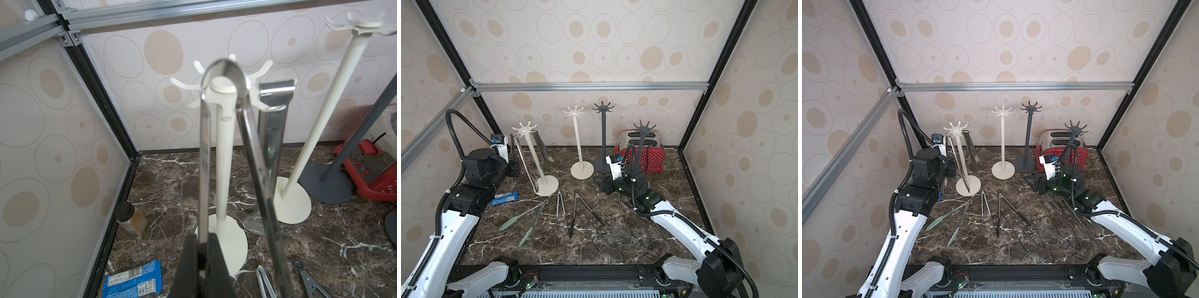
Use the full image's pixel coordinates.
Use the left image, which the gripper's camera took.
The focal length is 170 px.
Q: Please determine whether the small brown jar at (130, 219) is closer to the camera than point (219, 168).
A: Nope.
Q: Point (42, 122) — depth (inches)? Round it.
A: 14 in or so.
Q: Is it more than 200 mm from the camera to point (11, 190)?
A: Yep.
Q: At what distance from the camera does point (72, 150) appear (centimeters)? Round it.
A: Estimated at 43 cm.
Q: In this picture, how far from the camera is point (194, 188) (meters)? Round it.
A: About 0.54 m from the camera.
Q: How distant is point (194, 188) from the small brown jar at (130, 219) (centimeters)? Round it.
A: roughly 21 cm
